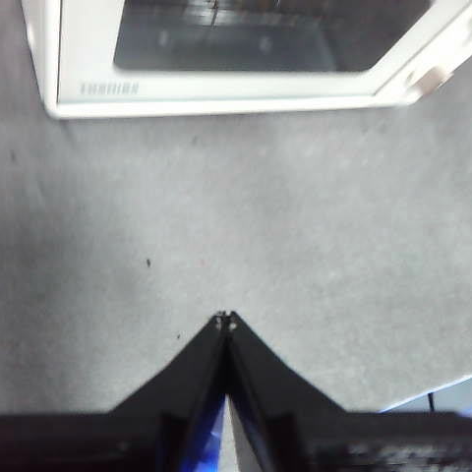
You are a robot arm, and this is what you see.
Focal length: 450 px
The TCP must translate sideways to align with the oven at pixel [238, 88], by 0.9 cm right.
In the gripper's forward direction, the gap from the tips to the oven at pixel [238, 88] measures 26.8 cm.
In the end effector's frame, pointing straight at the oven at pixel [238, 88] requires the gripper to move up.
